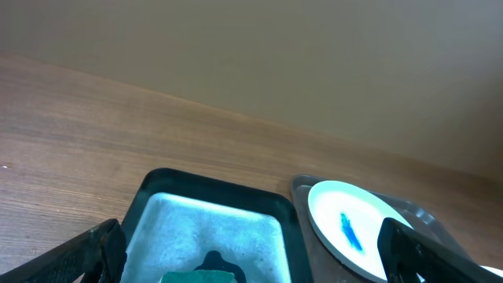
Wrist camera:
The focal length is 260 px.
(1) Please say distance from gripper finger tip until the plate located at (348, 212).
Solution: The plate located at (348, 212) is 14.3 inches away.
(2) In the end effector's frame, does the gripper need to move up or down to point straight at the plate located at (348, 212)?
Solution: The gripper should go down.
